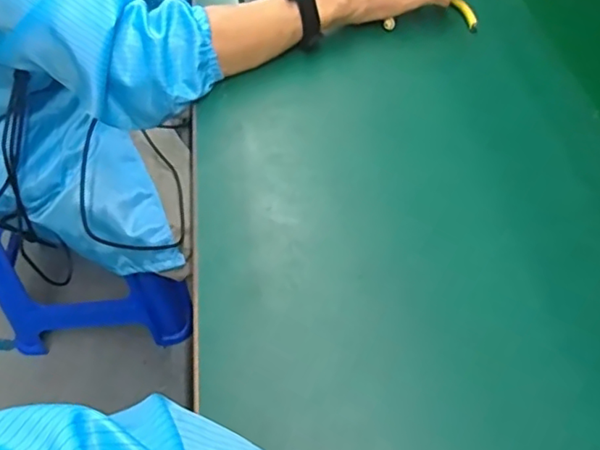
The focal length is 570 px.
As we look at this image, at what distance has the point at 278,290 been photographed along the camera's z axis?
44.2cm

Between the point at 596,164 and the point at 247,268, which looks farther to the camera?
the point at 596,164

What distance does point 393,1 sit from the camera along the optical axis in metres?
0.627

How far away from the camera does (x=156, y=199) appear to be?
2.618 ft

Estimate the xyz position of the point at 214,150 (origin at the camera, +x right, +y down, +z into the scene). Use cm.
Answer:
(-7.8, -6.8, 51.5)

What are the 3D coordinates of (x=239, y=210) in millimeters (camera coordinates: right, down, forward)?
(-51, -12, 477)

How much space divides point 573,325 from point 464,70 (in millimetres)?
307

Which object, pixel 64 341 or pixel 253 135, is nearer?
pixel 253 135

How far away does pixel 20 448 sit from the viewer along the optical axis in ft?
0.791

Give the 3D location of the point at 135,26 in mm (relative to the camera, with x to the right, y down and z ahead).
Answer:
(-154, -185, 524)

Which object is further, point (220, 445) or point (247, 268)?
point (247, 268)

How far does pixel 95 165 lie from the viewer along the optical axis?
79.3cm

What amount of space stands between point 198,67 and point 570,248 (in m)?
0.369

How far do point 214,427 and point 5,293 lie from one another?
3.011 feet

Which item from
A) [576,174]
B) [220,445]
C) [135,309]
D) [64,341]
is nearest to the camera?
[220,445]

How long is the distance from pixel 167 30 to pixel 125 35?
0.039 meters

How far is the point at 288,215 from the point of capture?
0.479 meters

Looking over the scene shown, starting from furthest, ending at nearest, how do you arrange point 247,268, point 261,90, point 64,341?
point 64,341 > point 261,90 > point 247,268

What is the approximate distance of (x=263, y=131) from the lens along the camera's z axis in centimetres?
54.1

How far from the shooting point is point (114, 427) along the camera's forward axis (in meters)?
0.261

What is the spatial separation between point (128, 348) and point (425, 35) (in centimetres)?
95.8

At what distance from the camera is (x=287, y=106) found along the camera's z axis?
56.8 centimetres

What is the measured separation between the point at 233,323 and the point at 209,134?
19.7 centimetres
